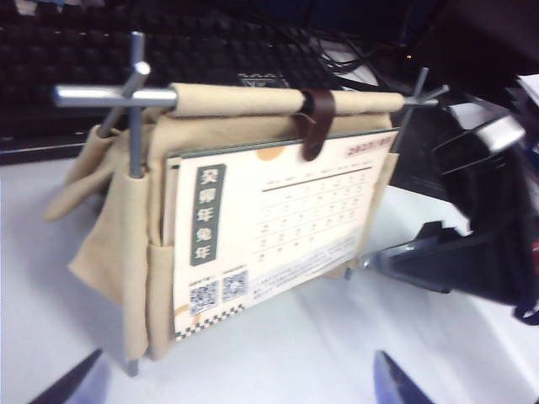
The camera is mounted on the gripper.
Input: Specify the displacement of the fingertips to the strap at pixel (315, 119), resolved along the gripper's left-right, up-down and forward-back axes. Answer in a sentence.
Output: To bring the fingertips to the strap at pixel (315, 119), the gripper must move 0.028 m right, 0.021 m up and 0.128 m forward.
Input: How far are you from the calendar? Measure from the fingertips. Answer in a sentence.
Output: The straight-line distance between the gripper tips and the calendar is 0.129 m.
